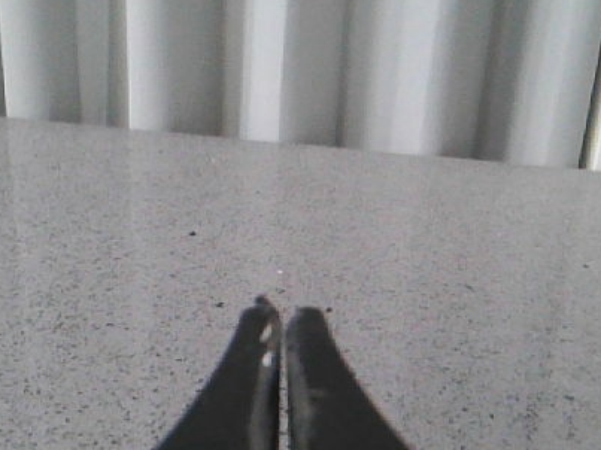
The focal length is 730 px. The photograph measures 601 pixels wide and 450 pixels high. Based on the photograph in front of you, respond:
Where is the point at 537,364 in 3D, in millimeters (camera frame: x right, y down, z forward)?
(117, 68, 374)

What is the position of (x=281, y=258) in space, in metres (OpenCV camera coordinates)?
(-0.012, 0.021, 0.461)

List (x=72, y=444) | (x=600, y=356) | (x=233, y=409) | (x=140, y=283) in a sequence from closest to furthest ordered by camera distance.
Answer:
(x=233, y=409), (x=72, y=444), (x=600, y=356), (x=140, y=283)

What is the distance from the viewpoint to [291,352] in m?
0.099

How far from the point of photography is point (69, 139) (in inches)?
25.63

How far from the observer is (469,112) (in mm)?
678

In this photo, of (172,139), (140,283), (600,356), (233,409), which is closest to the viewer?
(233,409)

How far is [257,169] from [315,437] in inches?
20.99

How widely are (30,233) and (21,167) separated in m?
0.126

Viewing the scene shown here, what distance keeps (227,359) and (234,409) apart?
0.041ft

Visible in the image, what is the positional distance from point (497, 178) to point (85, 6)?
401 mm

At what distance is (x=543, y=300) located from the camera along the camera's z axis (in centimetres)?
43.4

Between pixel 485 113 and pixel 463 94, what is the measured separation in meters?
0.033

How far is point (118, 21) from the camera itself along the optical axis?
664mm

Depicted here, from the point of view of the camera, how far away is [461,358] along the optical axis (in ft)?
1.228

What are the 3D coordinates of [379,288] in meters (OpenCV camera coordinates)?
(0.046, 0.037, 0.433)

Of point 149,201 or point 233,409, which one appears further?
point 149,201

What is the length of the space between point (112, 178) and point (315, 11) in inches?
9.17

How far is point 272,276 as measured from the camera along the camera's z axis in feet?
1.438

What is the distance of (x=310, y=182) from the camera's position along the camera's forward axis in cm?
58.5

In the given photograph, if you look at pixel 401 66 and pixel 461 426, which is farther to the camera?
pixel 401 66

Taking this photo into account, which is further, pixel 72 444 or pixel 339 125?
pixel 339 125

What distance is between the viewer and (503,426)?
1.077ft
